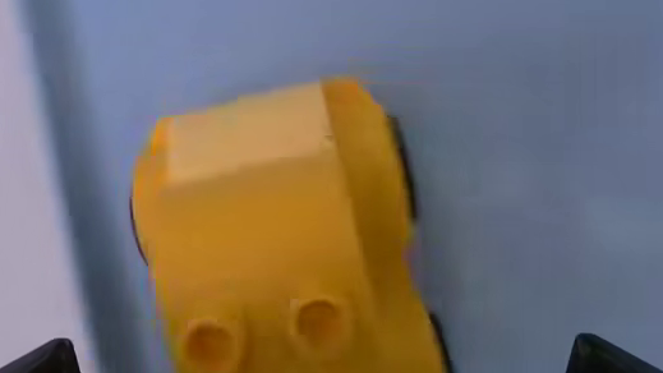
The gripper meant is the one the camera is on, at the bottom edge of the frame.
The remaining forward travel before the fingers are even with the orange-yellow build seen at <272, 208> is 0.006 meters.
To line up on the orange-yellow build seen at <272, 208>, the camera view shows the gripper should go up.
